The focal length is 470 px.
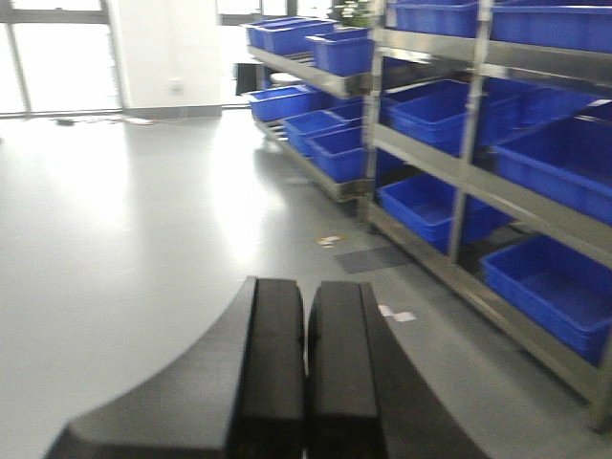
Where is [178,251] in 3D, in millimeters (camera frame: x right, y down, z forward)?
(-501, 182, 2066)

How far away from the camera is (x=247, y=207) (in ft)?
8.088

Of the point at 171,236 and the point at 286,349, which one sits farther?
the point at 171,236

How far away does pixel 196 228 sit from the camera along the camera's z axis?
2.261 metres

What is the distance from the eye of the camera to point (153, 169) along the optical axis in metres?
2.903

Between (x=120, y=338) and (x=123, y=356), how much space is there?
8.2 centimetres

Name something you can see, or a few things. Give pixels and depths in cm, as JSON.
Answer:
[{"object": "shelf", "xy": [469, 143], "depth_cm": 154.8}]

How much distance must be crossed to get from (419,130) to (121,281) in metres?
1.273

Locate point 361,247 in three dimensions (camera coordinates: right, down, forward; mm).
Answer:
(307, 172, 2148)

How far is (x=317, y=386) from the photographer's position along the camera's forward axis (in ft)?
0.262

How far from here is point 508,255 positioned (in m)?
1.581

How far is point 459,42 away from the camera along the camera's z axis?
58.67 inches

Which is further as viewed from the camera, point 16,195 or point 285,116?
point 285,116

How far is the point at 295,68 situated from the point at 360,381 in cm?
250.2

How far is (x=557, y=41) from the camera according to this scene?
1.211m

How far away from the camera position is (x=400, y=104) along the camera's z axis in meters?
1.865

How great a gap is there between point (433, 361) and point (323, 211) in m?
1.088

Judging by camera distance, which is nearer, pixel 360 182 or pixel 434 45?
pixel 434 45
